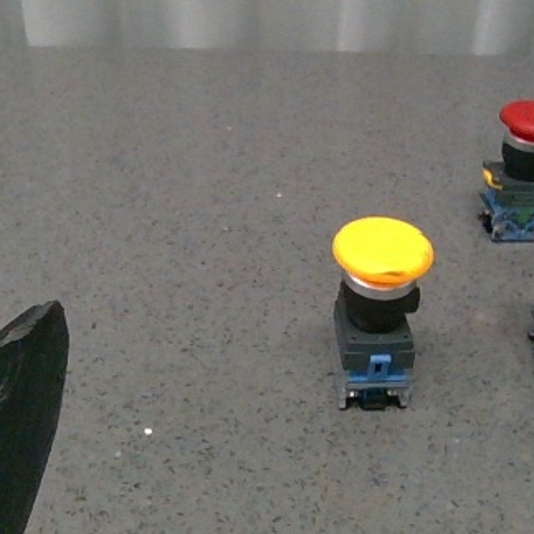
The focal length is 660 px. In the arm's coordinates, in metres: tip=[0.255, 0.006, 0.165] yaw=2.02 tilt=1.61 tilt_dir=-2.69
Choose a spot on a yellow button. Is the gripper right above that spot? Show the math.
Yellow button: at (382, 252)
Going straight down, the gripper lands: below the image
Error right in the image ≈ 0.035 m
Error up in the image ≈ 0.128 m
Image right, in the arm's axes = (cos(yaw), sin(yaw)) = (cos(2.02), sin(2.02)) = (-0.434, 0.901)
Image up, in the arm's axes = (-sin(yaw), cos(yaw)) = (-0.901, -0.434)
Move = error right × image right + error up × image up = 0.035 × (-0.434, 0.901) + 0.128 × (-0.901, -0.434) = (-0.131, -0.024) m
Goal = tip + move = (0.255, 0.006) + (-0.131, -0.024) = (0.124, -0.018) m
Length of the move = √((-0.131)² + (-0.024)²) = 0.133 m
Lined up (within 0.02 m)? 0.133 ≥ 0.02, so no
